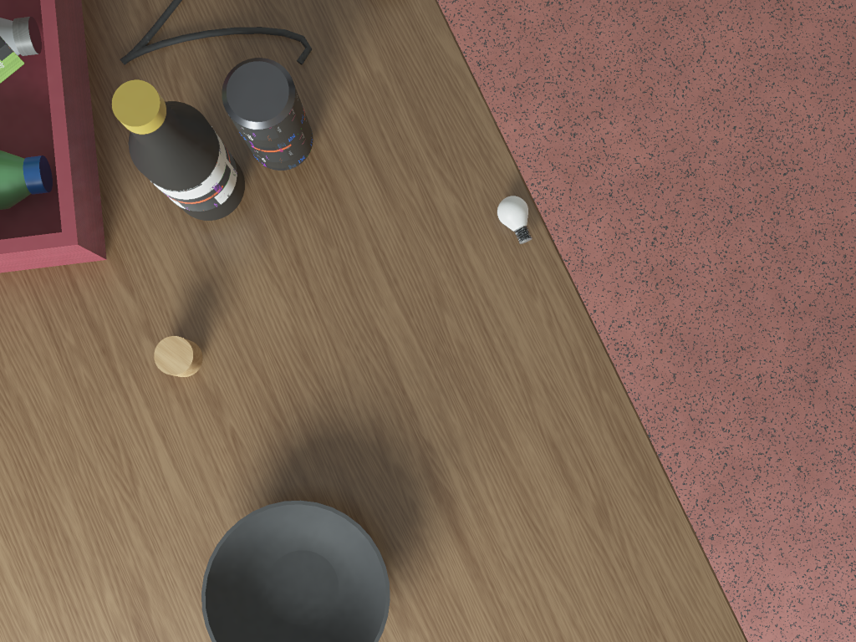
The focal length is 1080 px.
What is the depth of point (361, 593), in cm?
85.6
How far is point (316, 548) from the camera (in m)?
0.87
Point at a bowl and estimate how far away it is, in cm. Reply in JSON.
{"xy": [296, 578], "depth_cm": 86.6}
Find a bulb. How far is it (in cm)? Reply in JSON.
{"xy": [515, 216], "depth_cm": 87.5}
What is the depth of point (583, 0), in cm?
158.9
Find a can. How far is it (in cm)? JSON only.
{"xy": [267, 113], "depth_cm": 77.0}
